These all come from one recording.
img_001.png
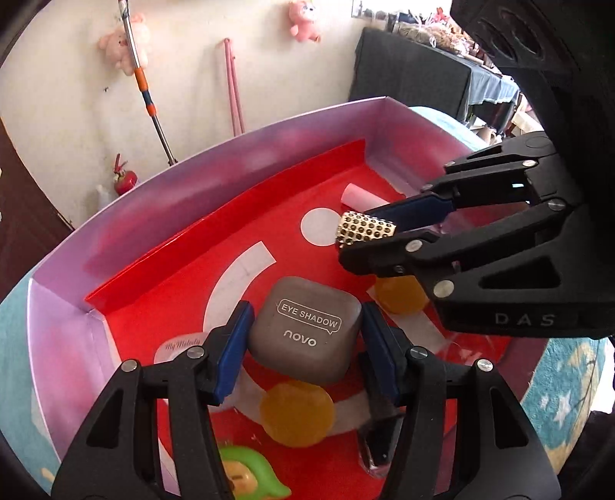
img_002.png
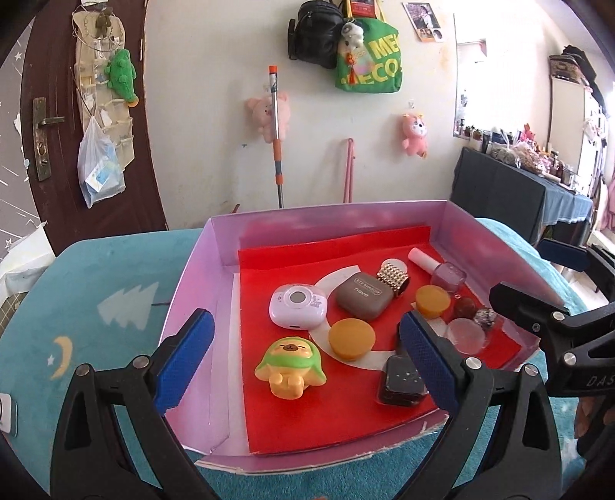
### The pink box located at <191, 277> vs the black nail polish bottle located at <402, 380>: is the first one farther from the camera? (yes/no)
Yes.

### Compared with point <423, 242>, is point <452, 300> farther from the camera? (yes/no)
No.

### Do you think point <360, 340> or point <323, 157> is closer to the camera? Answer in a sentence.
Looking at point <360, 340> and point <323, 157>, what sits nearer the lens is point <360, 340>.

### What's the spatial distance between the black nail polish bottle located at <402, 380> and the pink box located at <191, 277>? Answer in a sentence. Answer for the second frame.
Taking depth into account, the black nail polish bottle located at <402, 380> and the pink box located at <191, 277> are 17.6 centimetres apart.

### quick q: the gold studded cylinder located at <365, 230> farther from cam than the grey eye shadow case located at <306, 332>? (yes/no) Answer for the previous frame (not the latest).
Yes.

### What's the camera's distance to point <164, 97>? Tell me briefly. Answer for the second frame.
In camera coordinates, point <164, 97> has a depth of 86.7 centimetres.

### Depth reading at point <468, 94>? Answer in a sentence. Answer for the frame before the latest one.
The estimated depth of point <468, 94> from the camera is 67.7 centimetres.

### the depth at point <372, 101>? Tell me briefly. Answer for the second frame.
Point <372, 101> sits 101.2 centimetres from the camera.

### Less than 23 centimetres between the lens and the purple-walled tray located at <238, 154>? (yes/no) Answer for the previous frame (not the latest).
Yes.

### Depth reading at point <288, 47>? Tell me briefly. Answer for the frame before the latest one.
Point <288, 47> appears at a camera distance of 82.7 centimetres.

